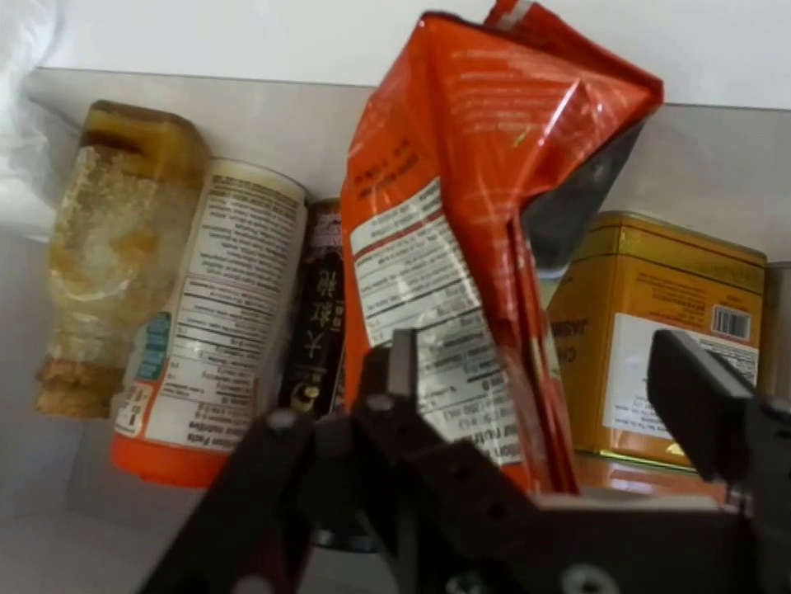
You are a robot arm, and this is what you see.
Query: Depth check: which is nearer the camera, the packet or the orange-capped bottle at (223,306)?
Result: The nearer one is the packet.
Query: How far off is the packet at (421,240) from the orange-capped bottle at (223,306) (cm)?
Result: Estimated: 14.0 cm.
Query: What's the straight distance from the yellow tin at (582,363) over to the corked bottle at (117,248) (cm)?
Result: Best guess: 18.5 cm.
